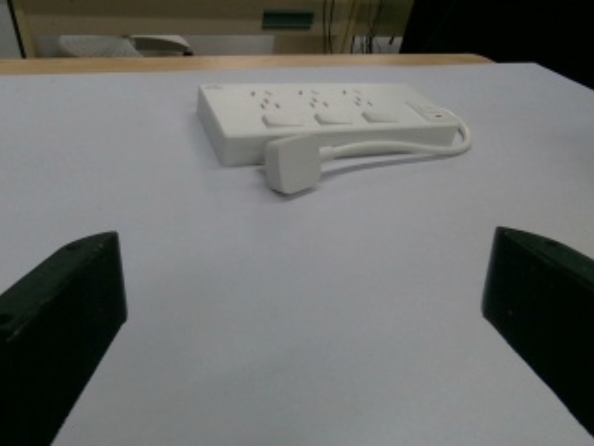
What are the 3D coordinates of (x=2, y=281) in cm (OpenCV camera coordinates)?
(-14.4, 2.9, 18.4)

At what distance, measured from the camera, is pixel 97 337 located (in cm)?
8.0

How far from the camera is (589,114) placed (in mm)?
515

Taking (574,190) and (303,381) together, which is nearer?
(303,381)

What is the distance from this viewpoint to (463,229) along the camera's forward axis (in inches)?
11.28

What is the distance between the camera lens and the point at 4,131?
276 millimetres

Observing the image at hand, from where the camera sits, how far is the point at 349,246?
0.252 meters

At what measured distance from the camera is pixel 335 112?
13.24 inches

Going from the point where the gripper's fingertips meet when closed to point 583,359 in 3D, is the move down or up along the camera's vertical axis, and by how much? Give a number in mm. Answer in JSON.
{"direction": "down", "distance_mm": 17}

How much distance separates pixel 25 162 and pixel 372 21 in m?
1.701

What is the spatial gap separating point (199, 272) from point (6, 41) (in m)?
1.333

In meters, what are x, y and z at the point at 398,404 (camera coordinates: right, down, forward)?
(0.043, 0.079, 0.179)

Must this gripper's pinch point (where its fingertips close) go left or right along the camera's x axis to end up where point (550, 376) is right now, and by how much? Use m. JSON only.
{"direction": "right", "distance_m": 0.050}

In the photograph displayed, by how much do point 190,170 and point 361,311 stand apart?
15.4 cm

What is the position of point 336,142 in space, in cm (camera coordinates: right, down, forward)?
(3.0, -6.3, 31.9)

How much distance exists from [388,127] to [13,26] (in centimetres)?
128.4

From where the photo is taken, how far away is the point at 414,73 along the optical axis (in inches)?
20.85

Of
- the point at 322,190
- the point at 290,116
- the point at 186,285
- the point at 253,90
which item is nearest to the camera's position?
the point at 186,285

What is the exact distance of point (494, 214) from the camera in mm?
309

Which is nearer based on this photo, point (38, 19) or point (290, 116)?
point (290, 116)

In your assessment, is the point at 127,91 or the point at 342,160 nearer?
the point at 342,160

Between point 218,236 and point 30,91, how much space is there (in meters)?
0.233

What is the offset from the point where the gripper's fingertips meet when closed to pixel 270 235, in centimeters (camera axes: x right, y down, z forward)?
(-1.6, 0.0, 13.2)

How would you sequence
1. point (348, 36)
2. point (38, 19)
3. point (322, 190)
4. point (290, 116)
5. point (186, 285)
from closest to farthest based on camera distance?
1. point (186, 285)
2. point (322, 190)
3. point (290, 116)
4. point (38, 19)
5. point (348, 36)

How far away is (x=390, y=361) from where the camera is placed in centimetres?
19.5

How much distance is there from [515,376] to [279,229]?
144 millimetres

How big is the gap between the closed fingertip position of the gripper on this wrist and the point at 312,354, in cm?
9.3
